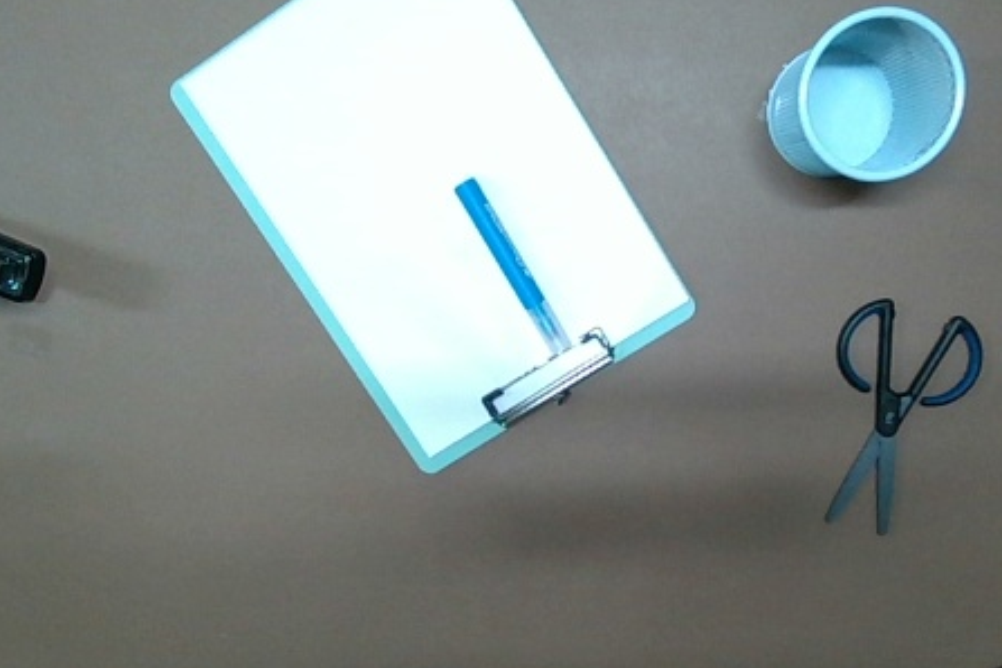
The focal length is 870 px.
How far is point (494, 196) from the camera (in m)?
0.573
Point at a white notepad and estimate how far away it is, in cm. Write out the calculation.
Pixel: (400, 84)
Endpoints: (294, 276), (571, 103)
Size in the image = √((571 − 294)² + (276 − 103)²) = 327 px
True size ≈ 21.9 cm
Depth = focal length × true size / size in the image = 870 × 21.9 / 327 = 58.3 cm
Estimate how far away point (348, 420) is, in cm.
60.7
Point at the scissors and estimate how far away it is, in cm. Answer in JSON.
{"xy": [893, 404], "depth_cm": 59.3}
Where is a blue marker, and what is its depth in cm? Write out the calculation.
Pixel: (469, 191)
Endpoints: (463, 182), (562, 350)
Size in the image = √((562 − 463)² + (350 − 182)²) = 195 px
True size ≈ 12.8 cm
Depth = focal length × true size / size in the image = 870 × 12.8 / 195 = 57.1 cm
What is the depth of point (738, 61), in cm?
55.6
